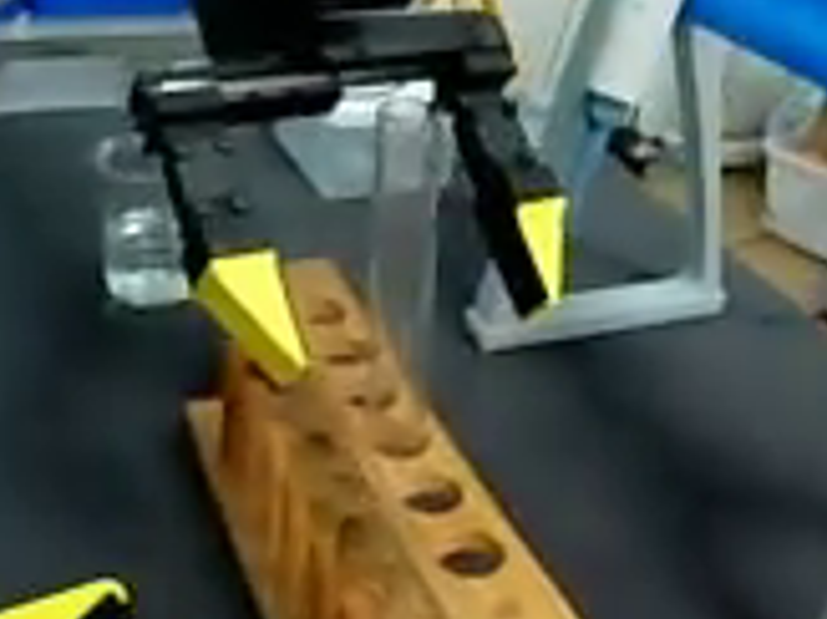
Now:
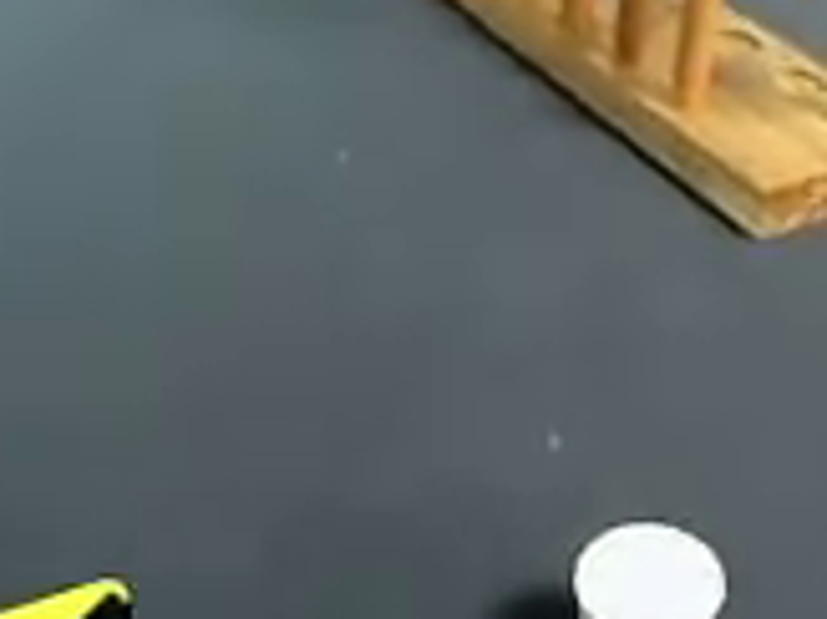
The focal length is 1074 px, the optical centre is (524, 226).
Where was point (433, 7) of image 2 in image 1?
[203, 519]
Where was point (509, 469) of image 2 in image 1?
out of view
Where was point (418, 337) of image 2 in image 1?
out of view
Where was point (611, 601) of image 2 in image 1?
out of view
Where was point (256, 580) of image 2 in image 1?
out of view
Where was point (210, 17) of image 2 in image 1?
[23, 507]
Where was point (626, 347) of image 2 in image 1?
out of view
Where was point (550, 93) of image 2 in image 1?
out of view
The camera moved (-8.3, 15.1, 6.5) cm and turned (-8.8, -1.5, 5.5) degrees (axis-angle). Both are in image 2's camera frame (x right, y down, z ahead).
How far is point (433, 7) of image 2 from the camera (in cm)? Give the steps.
In image 1: (203, 519)
Lens distortion: too large to triangulate
Depth by eye ≈ 38.1 cm
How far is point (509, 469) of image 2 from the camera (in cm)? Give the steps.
In image 1: out of view, so can't triangulate
Depth by eye ≈ 19.8 cm
